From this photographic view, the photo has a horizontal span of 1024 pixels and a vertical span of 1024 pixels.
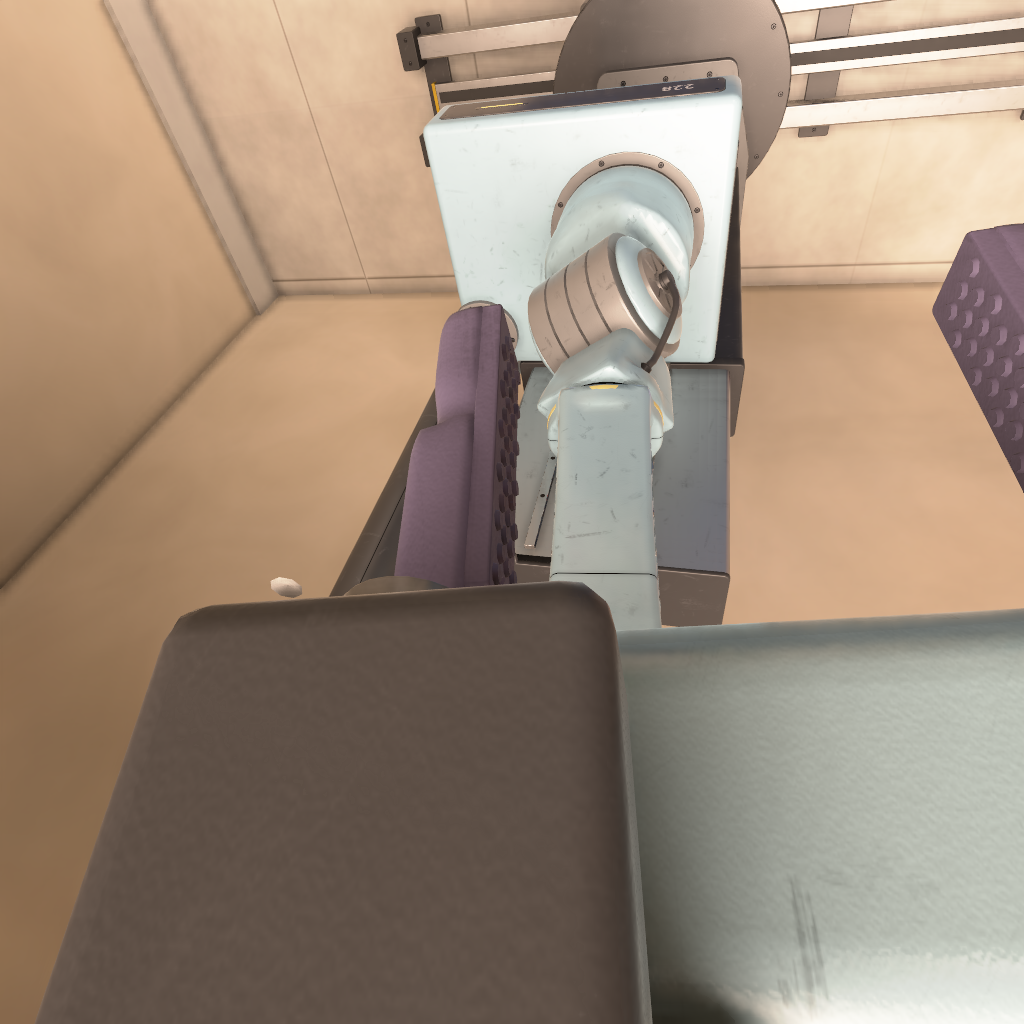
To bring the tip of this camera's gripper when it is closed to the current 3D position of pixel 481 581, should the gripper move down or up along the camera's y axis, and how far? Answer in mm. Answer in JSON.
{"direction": "down", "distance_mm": 42}

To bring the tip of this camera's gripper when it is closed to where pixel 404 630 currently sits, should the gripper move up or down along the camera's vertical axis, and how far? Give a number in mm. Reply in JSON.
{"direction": "down", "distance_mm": 40}

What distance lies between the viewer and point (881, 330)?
1417 mm

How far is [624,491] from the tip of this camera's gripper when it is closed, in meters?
0.300

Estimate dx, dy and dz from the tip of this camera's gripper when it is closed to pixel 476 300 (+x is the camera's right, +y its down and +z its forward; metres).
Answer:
(-0.046, -0.238, 0.672)

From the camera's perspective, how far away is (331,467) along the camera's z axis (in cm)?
136.7

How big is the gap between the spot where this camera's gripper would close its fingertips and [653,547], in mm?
280

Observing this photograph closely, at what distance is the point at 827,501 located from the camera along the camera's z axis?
1101 millimetres

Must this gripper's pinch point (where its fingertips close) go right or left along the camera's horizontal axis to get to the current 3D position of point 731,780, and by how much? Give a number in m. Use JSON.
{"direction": "right", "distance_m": 0.017}

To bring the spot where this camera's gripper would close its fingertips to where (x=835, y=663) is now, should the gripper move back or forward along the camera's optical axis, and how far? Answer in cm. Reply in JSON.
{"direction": "back", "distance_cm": 6.2}

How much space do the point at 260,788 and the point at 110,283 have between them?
1.771 meters

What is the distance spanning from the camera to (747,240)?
1.546 m

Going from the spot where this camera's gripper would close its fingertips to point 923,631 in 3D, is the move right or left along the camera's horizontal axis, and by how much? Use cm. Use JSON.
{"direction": "right", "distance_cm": 3.5}

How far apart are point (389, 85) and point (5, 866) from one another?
1.690 meters

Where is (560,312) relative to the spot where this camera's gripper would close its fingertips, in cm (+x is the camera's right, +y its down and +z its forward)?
(4.2, -14.0, 41.8)

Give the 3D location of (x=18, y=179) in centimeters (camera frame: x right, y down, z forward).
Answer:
(-98.6, -66.5, 123.0)

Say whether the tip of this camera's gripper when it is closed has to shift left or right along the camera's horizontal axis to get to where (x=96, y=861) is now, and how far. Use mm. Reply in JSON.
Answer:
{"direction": "left", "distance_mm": 24}

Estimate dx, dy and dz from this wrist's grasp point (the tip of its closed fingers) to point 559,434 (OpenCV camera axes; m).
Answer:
(0.034, -0.024, 0.335)

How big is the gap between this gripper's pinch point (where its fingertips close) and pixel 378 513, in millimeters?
479

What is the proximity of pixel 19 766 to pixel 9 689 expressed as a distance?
17.3cm
